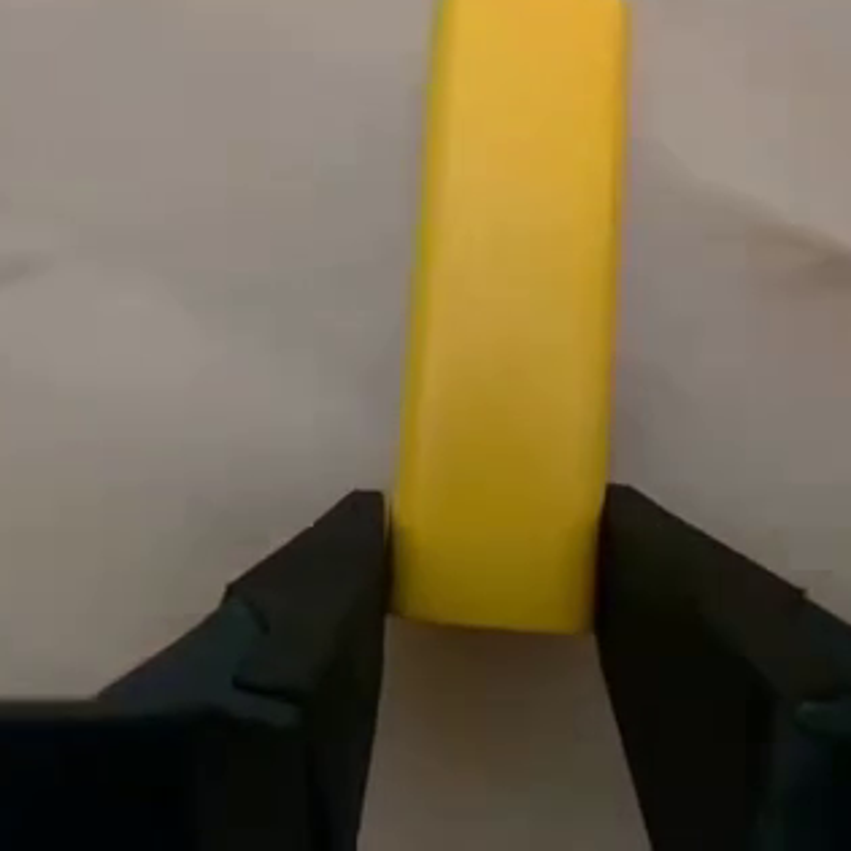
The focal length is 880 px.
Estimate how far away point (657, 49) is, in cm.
12.1
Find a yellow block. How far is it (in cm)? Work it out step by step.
Location: (503, 422)
Opposite edges: (415, 295), (611, 314)
Apparent size = √((611 - 415)² + (314 - 295)²) = 197 px
Physical size ≈ 2.0 cm
Depth = focal length × physical size / apparent size = 880 × 2.0 / 197 = 8.9 cm
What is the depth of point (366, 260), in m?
0.123
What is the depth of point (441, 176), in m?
0.090
